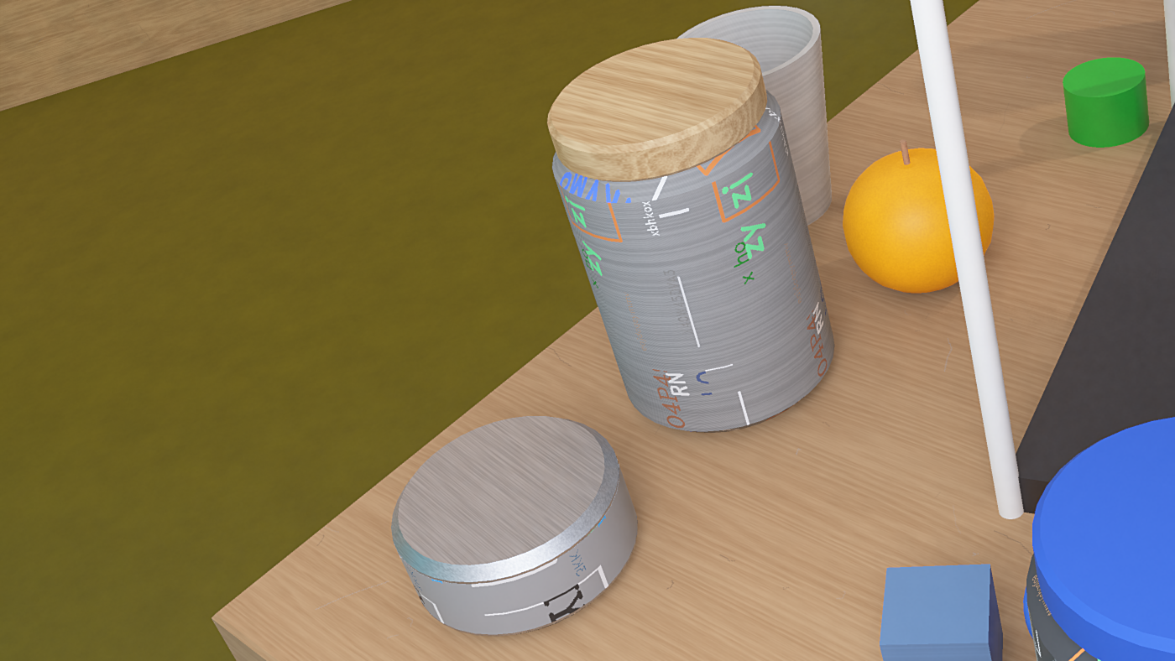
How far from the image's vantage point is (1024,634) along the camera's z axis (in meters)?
0.490

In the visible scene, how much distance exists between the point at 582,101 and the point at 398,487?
0.580 ft

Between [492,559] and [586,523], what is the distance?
34mm

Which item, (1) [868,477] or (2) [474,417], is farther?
(2) [474,417]

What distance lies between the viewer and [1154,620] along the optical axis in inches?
13.07

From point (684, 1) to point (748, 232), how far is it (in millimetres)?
2169

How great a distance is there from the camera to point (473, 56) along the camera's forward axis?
271.5 centimetres

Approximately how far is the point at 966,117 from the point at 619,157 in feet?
0.881

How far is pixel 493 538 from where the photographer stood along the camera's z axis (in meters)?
0.541

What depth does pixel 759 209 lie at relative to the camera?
1.821 feet

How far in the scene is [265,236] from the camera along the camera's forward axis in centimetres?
239.2

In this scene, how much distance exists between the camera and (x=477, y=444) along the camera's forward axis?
58.6 cm

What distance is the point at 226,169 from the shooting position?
262.6cm

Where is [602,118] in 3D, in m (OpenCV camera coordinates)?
(0.005, -0.075, 0.556)

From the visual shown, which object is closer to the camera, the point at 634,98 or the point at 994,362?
the point at 994,362

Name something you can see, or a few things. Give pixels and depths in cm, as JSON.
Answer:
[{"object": "can", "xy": [515, 525], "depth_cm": 54.3}, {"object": "cube", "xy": [941, 614], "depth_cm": 46.5}]

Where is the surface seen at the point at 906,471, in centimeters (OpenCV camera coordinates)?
(11.4, 5.0, 56.3)

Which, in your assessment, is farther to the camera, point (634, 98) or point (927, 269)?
point (927, 269)
